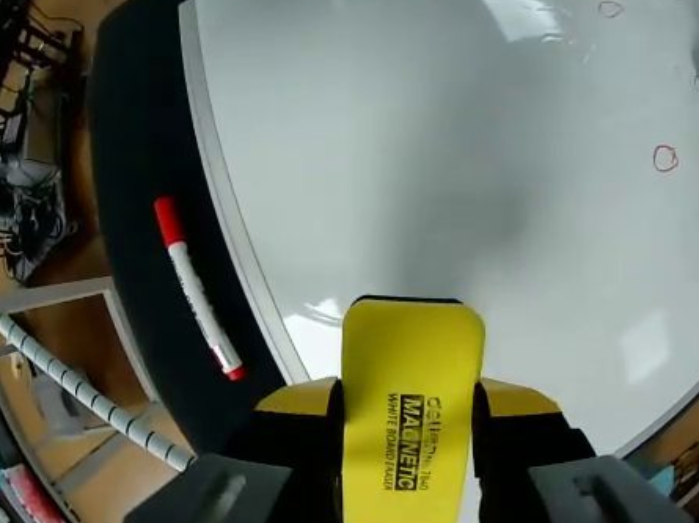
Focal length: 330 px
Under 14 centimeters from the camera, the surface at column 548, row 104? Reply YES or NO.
NO.

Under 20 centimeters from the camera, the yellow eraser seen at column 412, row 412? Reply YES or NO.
YES.

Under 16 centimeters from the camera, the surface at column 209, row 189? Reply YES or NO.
NO.

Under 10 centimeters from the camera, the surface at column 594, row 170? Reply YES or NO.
NO.

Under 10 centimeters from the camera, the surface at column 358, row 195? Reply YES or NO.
NO.

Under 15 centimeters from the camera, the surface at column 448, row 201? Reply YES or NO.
NO.

